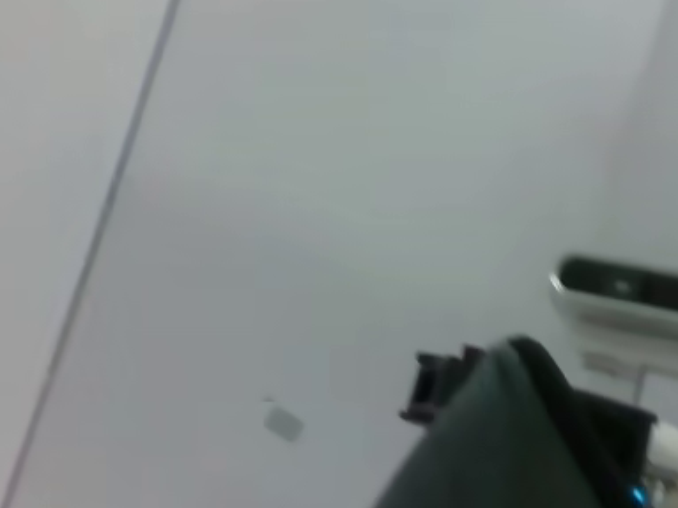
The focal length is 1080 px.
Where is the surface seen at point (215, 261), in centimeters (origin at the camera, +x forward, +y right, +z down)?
(82.5, -9.5, 0.5)

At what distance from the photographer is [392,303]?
2.683ft

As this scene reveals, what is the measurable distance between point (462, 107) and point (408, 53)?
59 millimetres

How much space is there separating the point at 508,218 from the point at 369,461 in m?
0.21

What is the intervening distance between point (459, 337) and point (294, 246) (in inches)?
5.63

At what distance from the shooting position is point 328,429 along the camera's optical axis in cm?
81.0

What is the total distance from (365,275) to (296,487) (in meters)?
0.17

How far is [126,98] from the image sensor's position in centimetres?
82.6

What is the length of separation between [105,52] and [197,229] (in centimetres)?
14.9

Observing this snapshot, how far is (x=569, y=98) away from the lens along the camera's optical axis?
0.82m

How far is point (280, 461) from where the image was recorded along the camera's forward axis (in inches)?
31.85

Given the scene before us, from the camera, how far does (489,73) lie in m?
0.83

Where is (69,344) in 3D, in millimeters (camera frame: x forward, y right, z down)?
(822, -204, 69)

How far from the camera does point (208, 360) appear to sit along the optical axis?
2.684 ft

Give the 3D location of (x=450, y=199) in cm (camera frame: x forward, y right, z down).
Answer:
(82.3, 8.5, -4.2)

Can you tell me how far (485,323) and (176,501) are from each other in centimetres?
26.8

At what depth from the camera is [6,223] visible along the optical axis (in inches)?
31.40

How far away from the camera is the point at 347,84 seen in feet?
2.73
